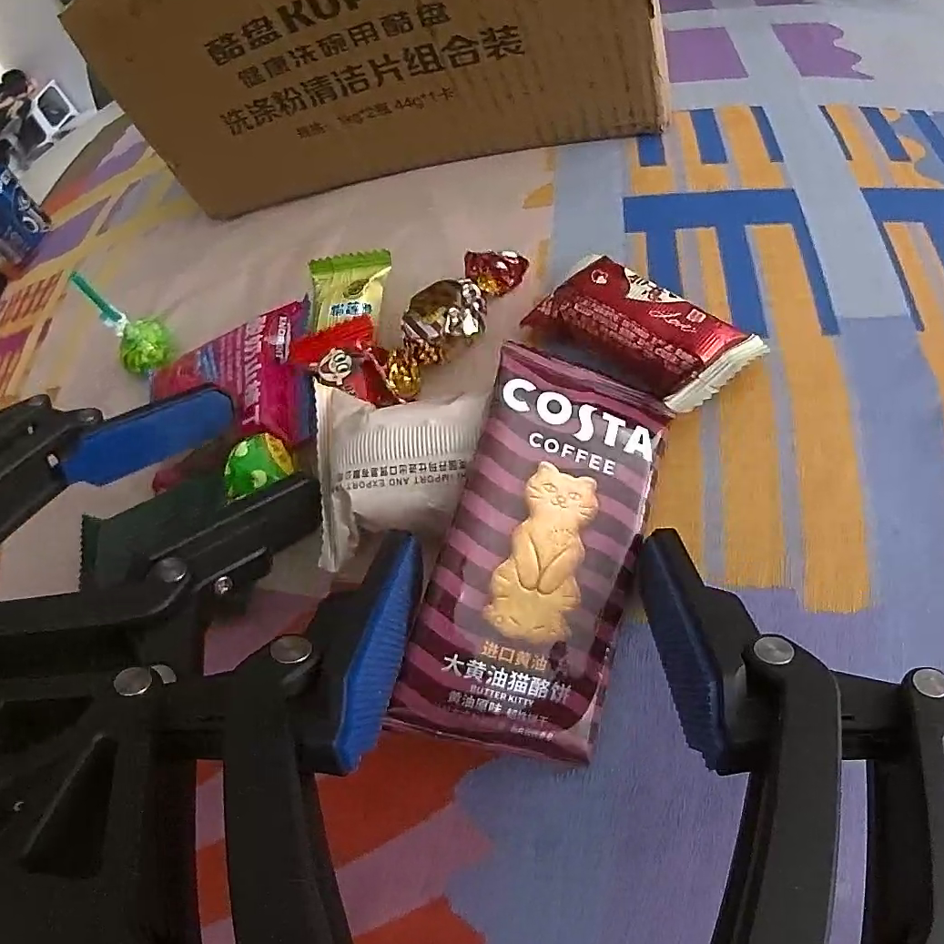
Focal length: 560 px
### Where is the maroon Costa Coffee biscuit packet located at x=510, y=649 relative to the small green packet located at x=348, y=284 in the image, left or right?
right

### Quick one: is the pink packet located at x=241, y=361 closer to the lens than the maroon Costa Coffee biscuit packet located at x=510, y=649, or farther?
farther

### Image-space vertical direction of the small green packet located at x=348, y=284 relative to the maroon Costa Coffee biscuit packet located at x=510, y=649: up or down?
up

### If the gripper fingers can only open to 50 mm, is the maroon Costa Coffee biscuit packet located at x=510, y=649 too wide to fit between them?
No.

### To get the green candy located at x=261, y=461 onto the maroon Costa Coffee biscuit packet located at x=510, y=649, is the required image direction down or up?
down

